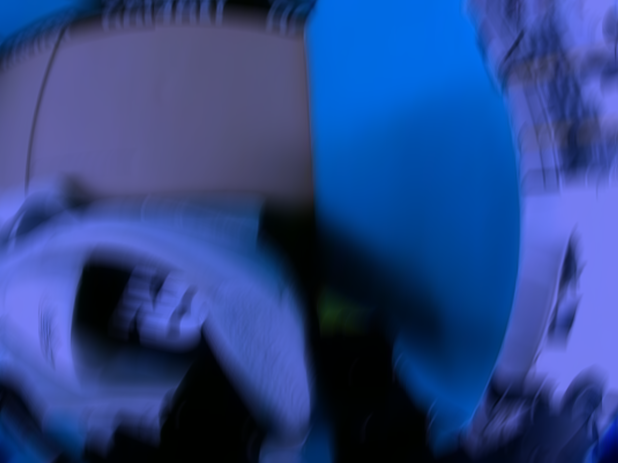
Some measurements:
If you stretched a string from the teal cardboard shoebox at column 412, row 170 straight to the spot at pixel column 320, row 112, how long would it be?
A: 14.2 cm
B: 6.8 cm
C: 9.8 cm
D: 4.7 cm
C: 9.8 cm
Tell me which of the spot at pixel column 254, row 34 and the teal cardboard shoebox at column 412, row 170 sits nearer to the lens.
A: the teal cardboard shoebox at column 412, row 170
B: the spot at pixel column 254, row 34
A: the teal cardboard shoebox at column 412, row 170
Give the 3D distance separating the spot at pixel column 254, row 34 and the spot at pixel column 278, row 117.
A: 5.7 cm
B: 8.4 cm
B: 8.4 cm
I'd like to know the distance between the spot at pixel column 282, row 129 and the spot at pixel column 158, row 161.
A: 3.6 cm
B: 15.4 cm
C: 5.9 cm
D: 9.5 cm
D: 9.5 cm
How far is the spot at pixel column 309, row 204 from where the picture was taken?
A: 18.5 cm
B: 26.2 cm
A: 18.5 cm
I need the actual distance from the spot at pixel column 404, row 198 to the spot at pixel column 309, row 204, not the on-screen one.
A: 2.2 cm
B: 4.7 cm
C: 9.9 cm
C: 9.9 cm
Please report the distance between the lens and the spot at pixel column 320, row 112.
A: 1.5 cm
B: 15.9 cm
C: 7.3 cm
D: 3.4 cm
B: 15.9 cm
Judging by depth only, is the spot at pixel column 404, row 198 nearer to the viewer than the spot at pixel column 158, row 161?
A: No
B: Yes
B: Yes
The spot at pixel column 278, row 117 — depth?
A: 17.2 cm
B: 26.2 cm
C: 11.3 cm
A: 17.2 cm
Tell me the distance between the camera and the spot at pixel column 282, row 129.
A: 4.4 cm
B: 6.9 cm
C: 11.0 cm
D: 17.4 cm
D: 17.4 cm
